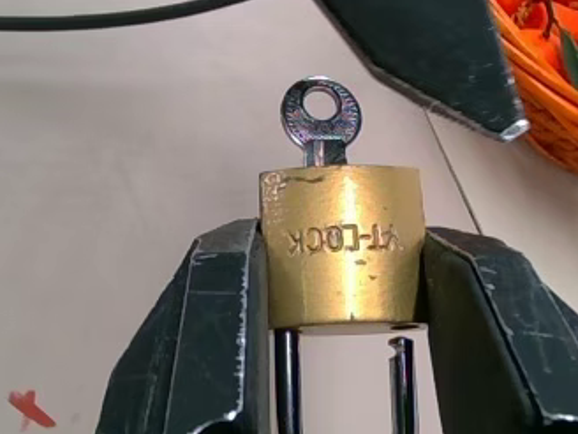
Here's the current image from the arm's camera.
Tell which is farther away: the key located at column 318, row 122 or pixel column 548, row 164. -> pixel column 548, row 164
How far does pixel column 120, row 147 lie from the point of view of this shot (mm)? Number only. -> 275
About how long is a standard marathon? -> A standard marathon is about 42 kilometres long.
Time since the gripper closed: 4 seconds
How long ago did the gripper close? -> The gripper closed 4 seconds ago.
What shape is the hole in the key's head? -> Round.
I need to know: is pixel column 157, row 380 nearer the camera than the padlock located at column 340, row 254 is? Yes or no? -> yes
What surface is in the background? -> A plain, pale flat surface.
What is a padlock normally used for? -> It is used to secure things like doors, gates or lockers.
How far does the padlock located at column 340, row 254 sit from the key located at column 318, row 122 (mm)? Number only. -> 25
